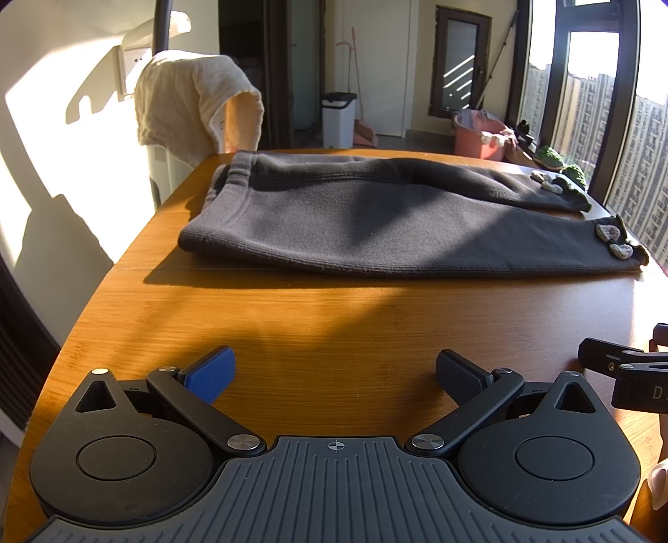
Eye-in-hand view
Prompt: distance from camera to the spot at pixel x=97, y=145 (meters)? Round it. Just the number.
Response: 0.42

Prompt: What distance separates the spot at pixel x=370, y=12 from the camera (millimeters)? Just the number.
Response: 1727

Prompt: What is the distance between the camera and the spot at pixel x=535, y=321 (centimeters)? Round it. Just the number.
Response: 18

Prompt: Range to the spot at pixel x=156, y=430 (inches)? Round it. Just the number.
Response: 2

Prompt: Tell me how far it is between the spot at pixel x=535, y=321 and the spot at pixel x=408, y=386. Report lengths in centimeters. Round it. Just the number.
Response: 11

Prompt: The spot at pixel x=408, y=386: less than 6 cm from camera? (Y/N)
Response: N

